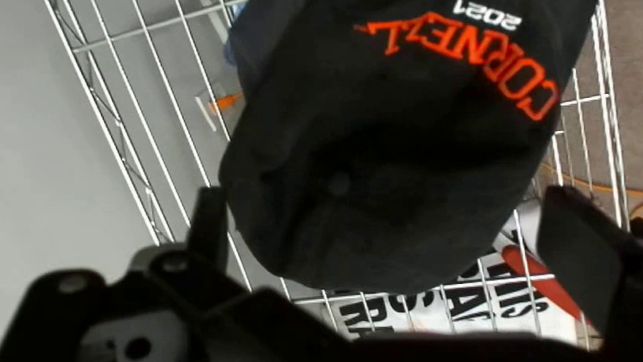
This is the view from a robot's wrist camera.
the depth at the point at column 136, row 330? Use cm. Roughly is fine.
11 cm
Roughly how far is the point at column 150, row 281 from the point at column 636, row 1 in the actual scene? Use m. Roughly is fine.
1.32 m
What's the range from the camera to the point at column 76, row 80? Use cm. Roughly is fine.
82 cm
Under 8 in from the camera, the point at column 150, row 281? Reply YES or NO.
YES
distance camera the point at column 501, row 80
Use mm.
277 mm
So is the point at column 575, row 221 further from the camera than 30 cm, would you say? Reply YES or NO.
NO
